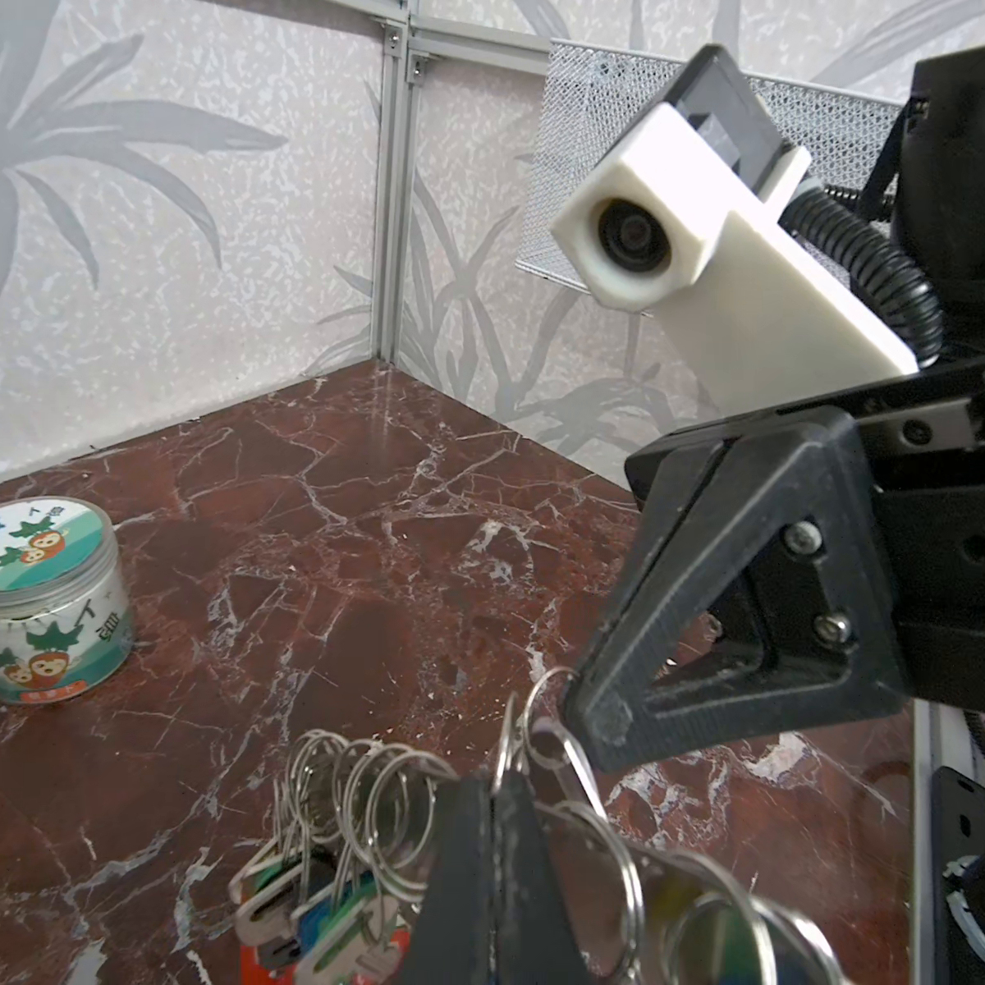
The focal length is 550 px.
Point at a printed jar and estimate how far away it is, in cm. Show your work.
Position in the image: (22, 569)
Edges: (7, 503), (60, 699)
Span in pixels = √((60 − 7)² + (699 − 503)²) = 203 px
Physical span ≈ 11.4 cm
Depth = focal length × physical span / span in pixels = 550 × 11.4 / 203 = 30.9 cm
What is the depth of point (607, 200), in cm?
12.7
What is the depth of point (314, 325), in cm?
74.1
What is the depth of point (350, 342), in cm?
80.6
